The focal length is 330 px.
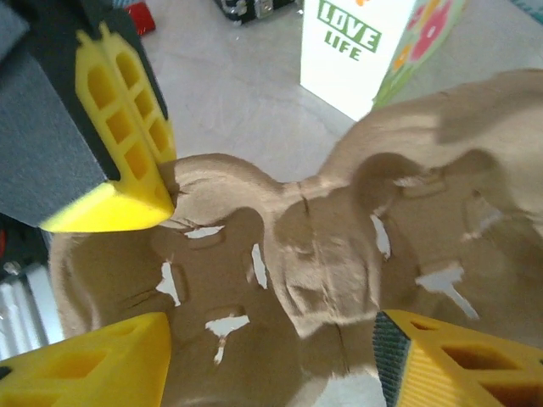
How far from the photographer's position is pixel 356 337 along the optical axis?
121mm

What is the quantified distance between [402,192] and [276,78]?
1.191 feet

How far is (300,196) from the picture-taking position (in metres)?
0.116

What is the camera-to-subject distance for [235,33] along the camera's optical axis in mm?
502

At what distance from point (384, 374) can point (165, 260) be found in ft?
0.370

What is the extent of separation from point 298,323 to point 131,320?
2.33 inches

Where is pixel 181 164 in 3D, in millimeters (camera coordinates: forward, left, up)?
(117, 30, 14)

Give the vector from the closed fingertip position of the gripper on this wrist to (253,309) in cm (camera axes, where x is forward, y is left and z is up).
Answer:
(6.5, 0.8, -1.5)

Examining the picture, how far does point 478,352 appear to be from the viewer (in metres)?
0.070

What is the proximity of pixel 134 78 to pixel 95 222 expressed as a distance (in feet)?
0.160

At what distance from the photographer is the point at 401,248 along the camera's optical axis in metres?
0.152

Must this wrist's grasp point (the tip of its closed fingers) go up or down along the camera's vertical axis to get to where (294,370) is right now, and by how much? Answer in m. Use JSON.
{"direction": "down", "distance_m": 0.027}

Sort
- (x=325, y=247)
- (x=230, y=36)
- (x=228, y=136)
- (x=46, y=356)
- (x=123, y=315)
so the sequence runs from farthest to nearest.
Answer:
(x=230, y=36) → (x=228, y=136) → (x=123, y=315) → (x=325, y=247) → (x=46, y=356)

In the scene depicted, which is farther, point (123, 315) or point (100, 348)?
point (123, 315)

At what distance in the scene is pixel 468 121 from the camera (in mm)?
105

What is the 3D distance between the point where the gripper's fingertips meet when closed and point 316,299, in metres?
0.027

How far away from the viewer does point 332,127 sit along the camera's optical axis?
0.431 m

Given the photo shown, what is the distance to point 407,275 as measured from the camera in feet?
0.485

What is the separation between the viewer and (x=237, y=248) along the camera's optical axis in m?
0.160

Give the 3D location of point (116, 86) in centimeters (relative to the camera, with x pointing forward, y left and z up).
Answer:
(9.6, 4.4, 3.4)

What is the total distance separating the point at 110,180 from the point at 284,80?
1.363ft

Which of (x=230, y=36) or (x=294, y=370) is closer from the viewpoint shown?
(x=294, y=370)

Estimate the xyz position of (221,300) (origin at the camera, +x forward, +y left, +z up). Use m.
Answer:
(0.160, 0.022, -0.046)

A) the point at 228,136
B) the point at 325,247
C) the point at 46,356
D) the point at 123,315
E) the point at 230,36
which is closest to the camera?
the point at 46,356

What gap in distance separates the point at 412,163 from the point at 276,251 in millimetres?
63

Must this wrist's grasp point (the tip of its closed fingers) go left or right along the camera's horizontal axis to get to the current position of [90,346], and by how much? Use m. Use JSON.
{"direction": "left", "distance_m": 0.040}

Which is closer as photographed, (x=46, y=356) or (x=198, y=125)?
(x=46, y=356)
